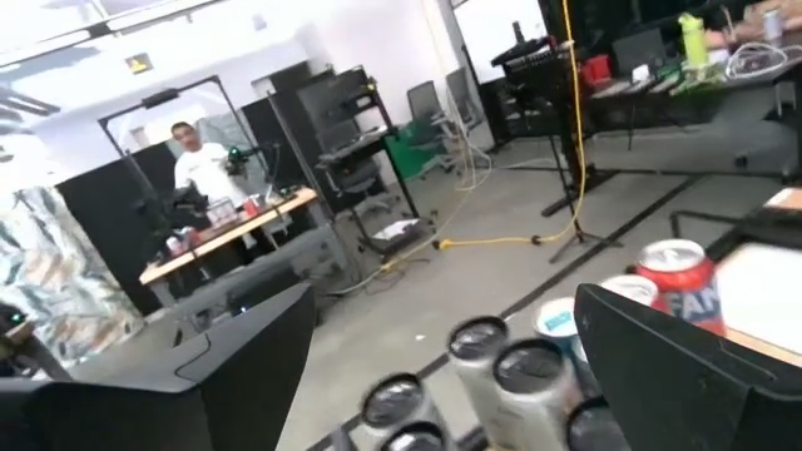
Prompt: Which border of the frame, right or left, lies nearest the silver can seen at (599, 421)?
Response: right

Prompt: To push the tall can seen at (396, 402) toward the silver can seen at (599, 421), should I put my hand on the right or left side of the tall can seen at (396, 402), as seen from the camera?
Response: left

